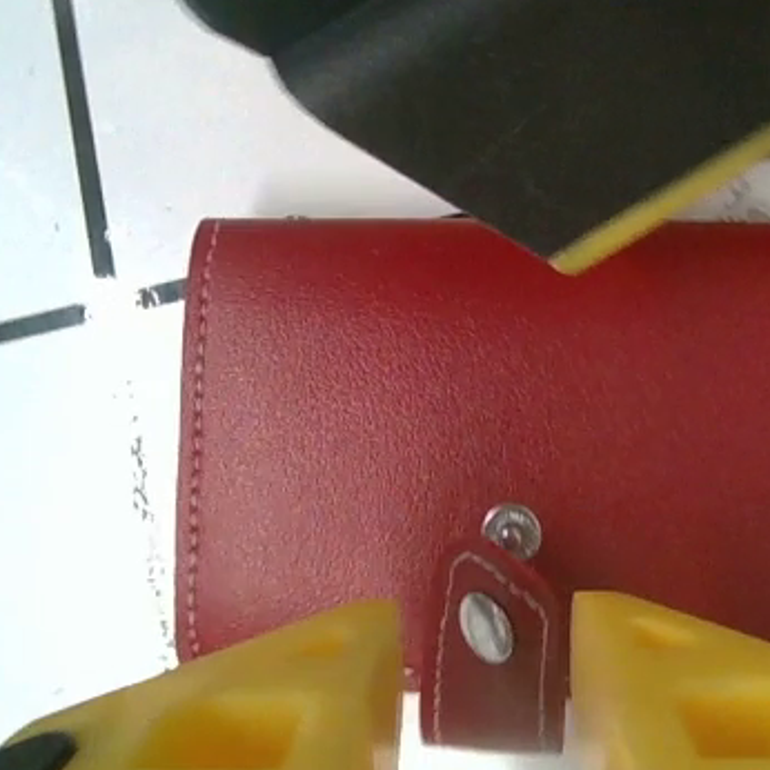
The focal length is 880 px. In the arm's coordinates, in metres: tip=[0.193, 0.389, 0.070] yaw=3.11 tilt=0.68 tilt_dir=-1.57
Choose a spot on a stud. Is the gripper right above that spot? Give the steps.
Stud: pixel (517, 528)
Where the gripper would land: (489, 610)
Error right in the picture ~ 0.004 m
Error up in the picture ~ 0.011 m
Picture right, in the arm's axes = (cos(yaw), sin(yaw)) = (cos(3.11), sin(3.11)) = (-1.000, 0.032)
Picture up, in the arm's axes = (-sin(yaw), cos(yaw)) = (-0.032, -1.000)
Move = error right * picture right + error up * picture up = 0.004 * (-1.000, 0.032) + 0.011 * (-0.032, -1.000) = (-0.004, -0.011) m
Goal = tip + move = (0.193, 0.389) + (-0.004, -0.011) = (0.189, 0.378) m
Length of the move = sqrt((-0.004)**2 + (-0.011)**2) = 0.012 m
Lined up (within 0.02 m)? 0.012 < 0.02, so yes
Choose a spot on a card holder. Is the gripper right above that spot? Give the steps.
Card holder: pixel (512, 421)
Where the gripper would land: (489, 610)
Error right in the picture ~ 0.003 m
Error up in the picture ~ 0.027 m
Picture right, in the arm's axes = (cos(yaw), sin(yaw)) = (cos(3.11), sin(3.11)) = (-1.000, 0.032)
Picture up, in the arm's axes = (-sin(yaw), cos(yaw)) = (-0.032, -1.000)
Move = error right * picture right + error up * picture up = 0.003 * (-1.000, 0.032) + 0.027 * (-0.032, -1.000) = (-0.004, -0.027) m
Goal = tip + move = (0.193, 0.389) + (-0.004, -0.027) = (0.189, 0.362) m
Length of the move = sqrt((-0.004)**2 + (-0.027)**2) = 0.027 m
Lined up (within 0.02 m)? 0.027 >= 0.02, so no
